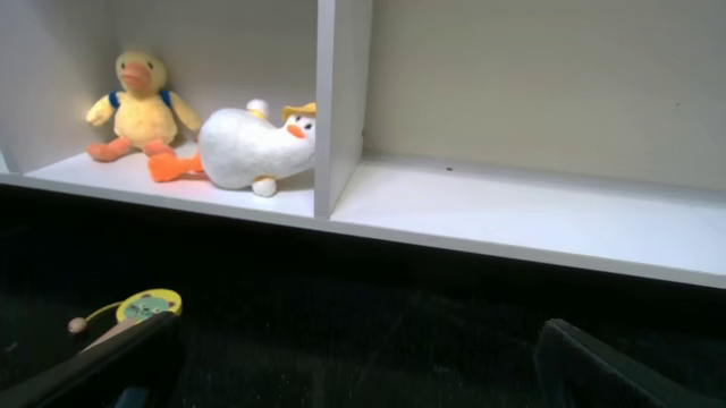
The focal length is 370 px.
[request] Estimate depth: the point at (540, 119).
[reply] Approx. 17.2 in
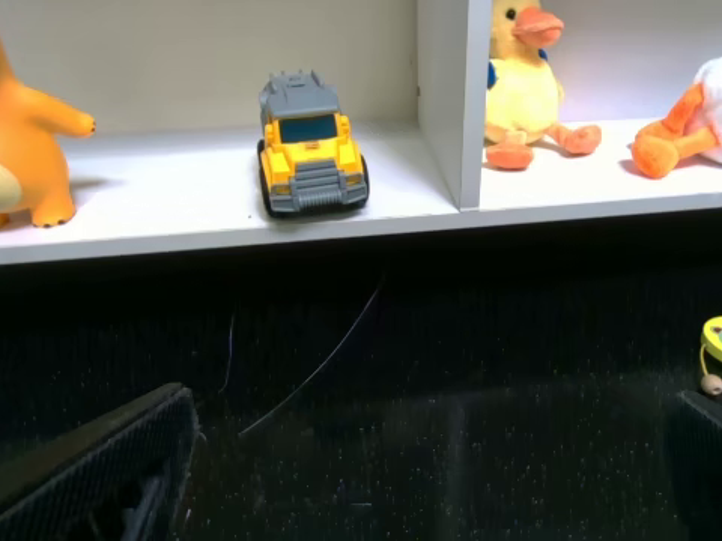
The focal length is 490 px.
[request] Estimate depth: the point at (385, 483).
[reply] Approx. 9.8 in
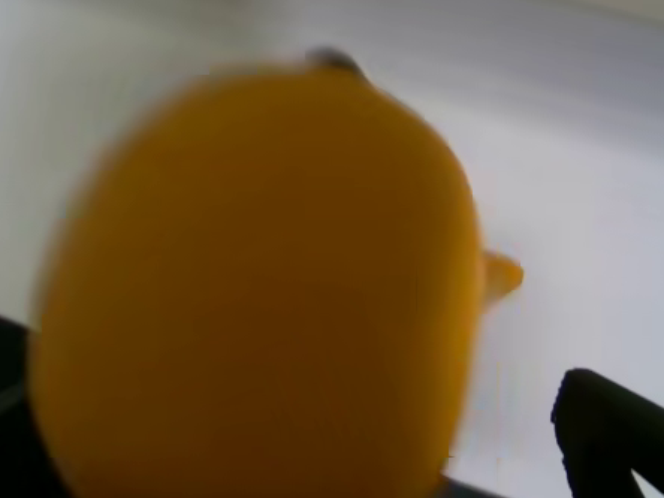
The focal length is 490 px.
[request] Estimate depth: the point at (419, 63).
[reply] Approx. 7.8 in
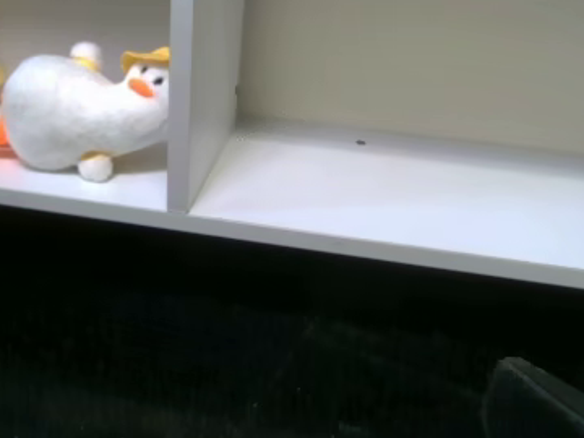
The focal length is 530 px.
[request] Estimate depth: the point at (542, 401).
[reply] Approx. 3.4 in
